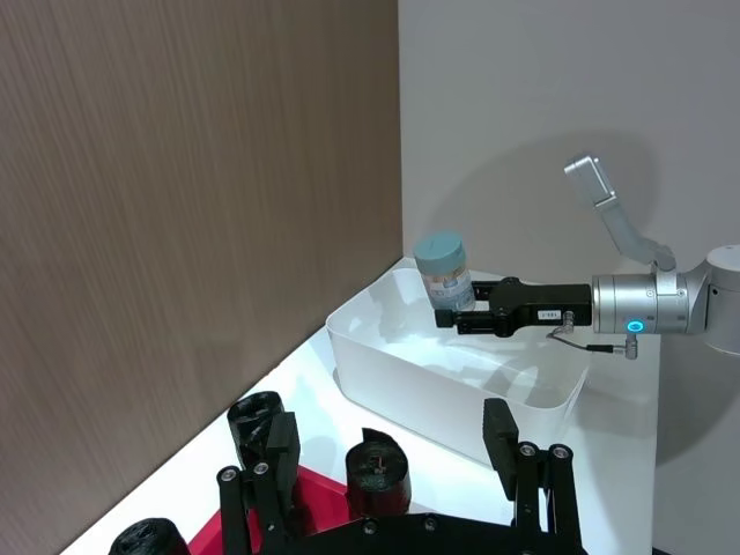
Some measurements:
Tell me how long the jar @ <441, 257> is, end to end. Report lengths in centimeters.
7.7 centimeters.
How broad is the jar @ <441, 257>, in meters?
0.044 meters.
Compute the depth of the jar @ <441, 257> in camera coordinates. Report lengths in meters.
0.431 meters.
